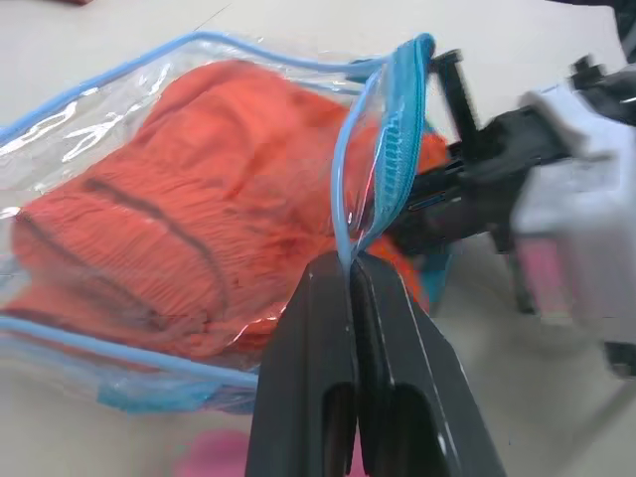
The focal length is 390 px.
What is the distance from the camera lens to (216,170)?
6.62 inches

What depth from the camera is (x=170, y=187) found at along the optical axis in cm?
15.7

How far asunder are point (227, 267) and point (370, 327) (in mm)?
86

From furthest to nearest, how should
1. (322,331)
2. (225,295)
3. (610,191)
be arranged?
1. (225,295)
2. (610,191)
3. (322,331)

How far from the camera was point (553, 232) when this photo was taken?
10.5cm

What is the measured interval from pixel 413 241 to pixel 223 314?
0.087 meters

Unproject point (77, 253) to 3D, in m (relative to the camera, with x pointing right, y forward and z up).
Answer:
(-0.088, 0.142, -0.005)

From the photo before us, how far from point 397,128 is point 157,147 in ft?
0.384

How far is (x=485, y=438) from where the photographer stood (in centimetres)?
5.3

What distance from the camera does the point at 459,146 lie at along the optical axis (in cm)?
16.6

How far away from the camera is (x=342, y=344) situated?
2.45 inches

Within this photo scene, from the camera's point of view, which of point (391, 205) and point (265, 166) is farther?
point (265, 166)

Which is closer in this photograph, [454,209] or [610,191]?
[610,191]

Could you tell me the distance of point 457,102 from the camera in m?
0.161

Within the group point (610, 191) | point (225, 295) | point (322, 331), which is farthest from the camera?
point (225, 295)

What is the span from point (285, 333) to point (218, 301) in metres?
0.077

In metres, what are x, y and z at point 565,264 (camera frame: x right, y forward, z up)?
(0.067, 0.106, -0.007)

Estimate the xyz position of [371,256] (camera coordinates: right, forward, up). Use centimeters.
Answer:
(1.2, 8.6, -0.4)

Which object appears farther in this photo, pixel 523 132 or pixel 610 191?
pixel 523 132

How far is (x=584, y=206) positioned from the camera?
0.099 metres

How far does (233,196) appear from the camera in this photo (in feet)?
0.528

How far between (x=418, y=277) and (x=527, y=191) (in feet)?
0.226

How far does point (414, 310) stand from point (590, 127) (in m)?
0.099
